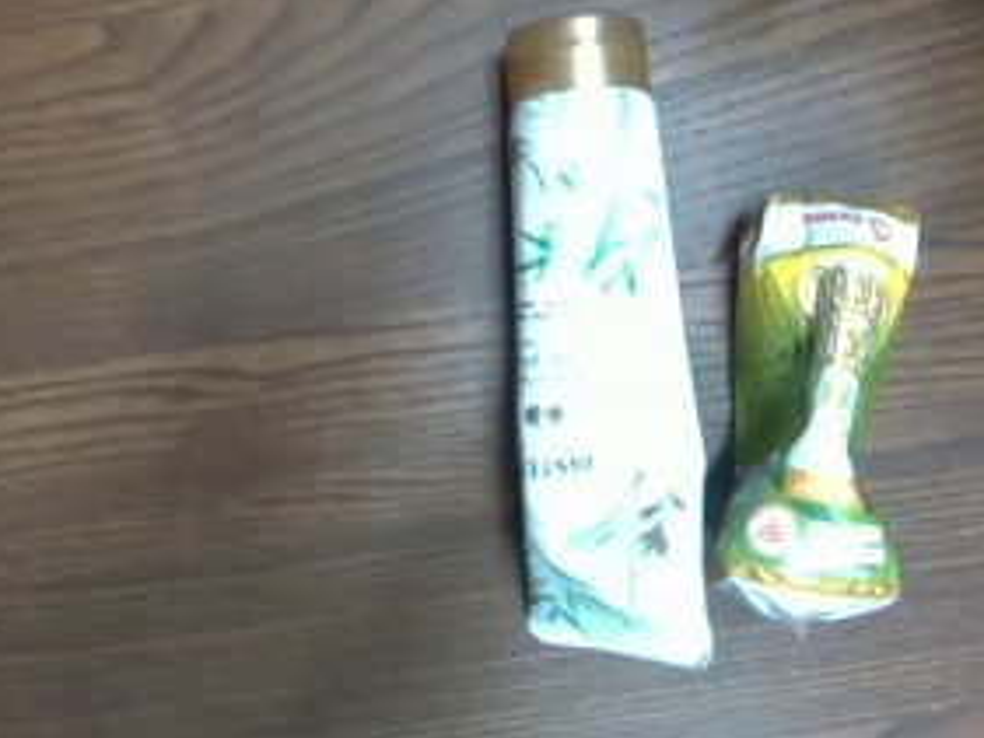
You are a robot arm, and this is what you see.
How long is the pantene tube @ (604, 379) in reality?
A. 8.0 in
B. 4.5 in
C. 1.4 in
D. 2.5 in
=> A
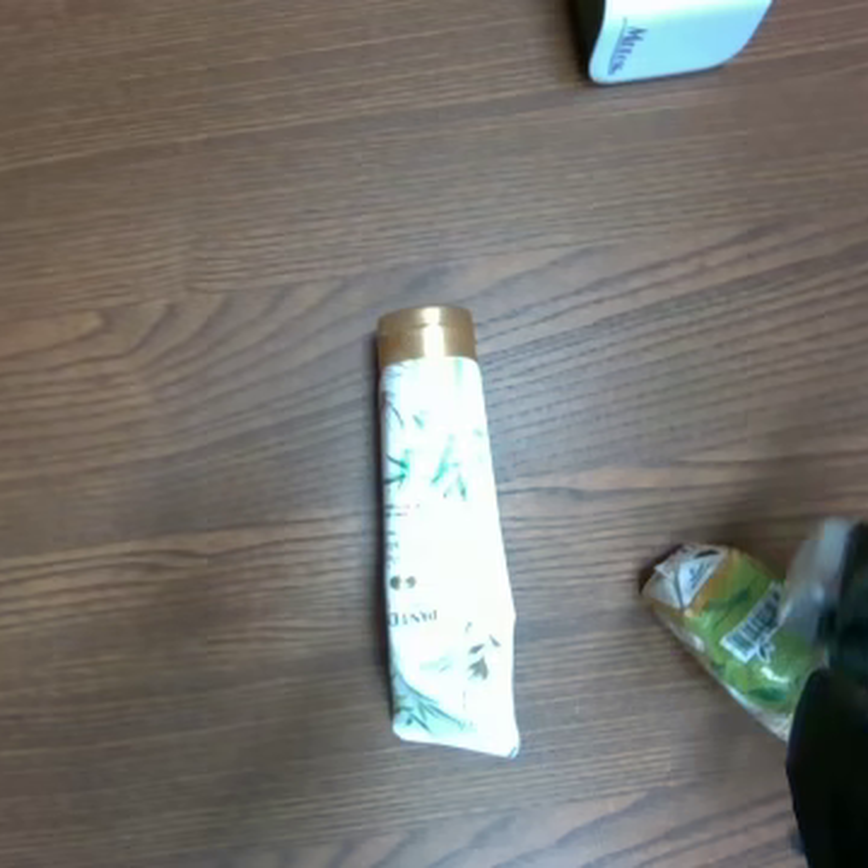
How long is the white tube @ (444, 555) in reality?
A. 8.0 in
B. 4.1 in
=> A
